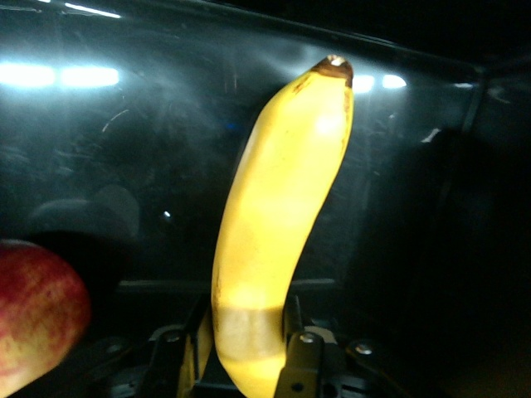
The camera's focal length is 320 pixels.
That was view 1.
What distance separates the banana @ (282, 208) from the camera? 0.117 meters
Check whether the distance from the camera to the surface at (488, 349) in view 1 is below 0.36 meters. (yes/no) Yes
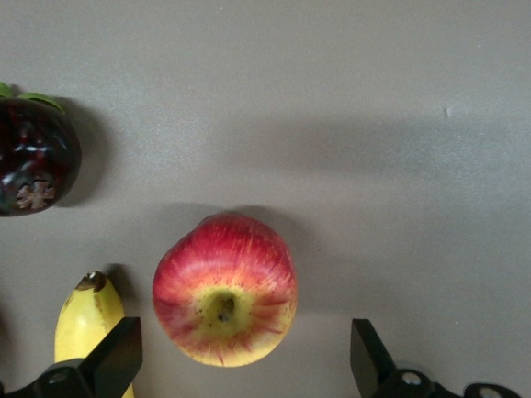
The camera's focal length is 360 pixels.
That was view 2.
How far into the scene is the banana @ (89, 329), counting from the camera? 0.191 meters
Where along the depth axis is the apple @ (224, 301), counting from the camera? 0.161 meters
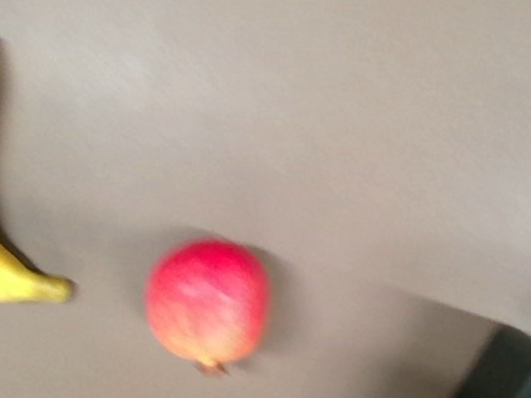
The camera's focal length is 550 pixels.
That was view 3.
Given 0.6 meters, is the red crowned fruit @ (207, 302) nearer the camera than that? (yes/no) Yes
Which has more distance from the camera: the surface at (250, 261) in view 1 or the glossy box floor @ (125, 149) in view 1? The glossy box floor @ (125, 149) in view 1
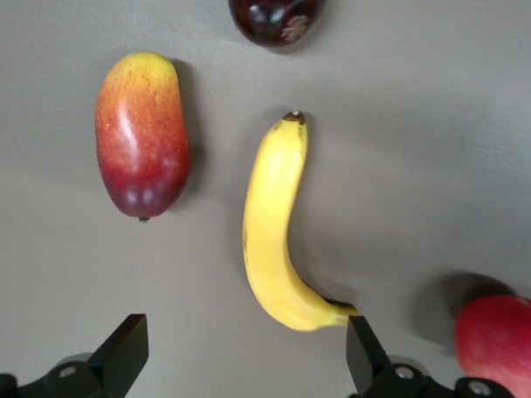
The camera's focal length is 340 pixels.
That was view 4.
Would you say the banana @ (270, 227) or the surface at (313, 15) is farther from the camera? The banana @ (270, 227)
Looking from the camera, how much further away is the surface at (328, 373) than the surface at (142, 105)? 0.114 meters
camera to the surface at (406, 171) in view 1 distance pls 0.179 meters
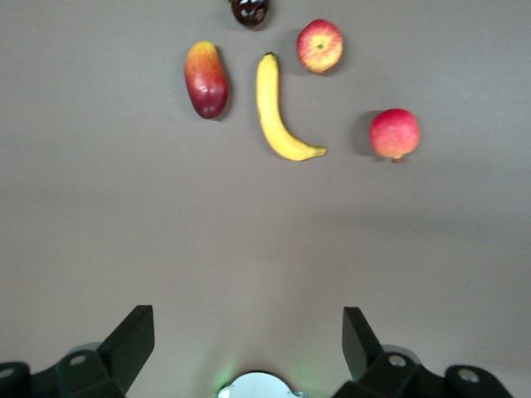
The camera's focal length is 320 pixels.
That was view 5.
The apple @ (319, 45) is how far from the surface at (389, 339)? 0.580 meters
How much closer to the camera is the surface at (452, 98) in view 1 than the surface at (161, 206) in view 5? 0.468 meters
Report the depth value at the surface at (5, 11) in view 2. 0.196 meters
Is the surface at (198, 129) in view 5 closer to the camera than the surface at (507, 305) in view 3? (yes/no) No
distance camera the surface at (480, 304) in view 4 0.258 meters
